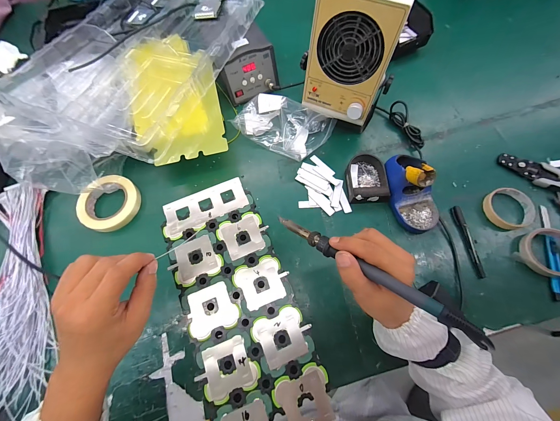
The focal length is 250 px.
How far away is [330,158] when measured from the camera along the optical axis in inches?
21.62

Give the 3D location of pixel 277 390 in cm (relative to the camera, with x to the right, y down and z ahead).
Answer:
(-0.3, 20.3, 28.4)

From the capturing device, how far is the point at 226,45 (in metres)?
0.516

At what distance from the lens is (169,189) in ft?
1.812

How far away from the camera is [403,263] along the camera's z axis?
0.857 ft

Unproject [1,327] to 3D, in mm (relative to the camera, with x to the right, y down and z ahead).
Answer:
(-470, 197, 423)

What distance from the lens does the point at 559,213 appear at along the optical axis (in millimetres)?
484

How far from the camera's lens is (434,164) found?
1.747 feet

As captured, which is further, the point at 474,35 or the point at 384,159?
the point at 474,35

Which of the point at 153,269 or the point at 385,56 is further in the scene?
the point at 385,56

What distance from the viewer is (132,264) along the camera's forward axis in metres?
0.251

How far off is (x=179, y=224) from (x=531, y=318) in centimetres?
59.9

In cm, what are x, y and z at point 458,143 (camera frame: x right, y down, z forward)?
(39.0, -14.6, 54.8)

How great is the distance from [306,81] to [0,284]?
0.680 metres

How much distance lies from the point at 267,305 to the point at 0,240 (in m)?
0.603

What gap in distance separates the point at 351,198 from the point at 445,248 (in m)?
0.197

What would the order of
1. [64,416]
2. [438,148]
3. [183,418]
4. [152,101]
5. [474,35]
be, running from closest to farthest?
[64,416]
[183,418]
[152,101]
[438,148]
[474,35]

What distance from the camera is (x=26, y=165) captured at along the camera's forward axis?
444 millimetres

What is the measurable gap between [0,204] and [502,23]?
1249mm

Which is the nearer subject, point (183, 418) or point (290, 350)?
point (290, 350)

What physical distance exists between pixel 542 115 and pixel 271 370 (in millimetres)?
762

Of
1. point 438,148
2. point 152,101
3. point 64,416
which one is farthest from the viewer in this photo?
point 438,148

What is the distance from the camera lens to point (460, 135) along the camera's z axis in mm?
555
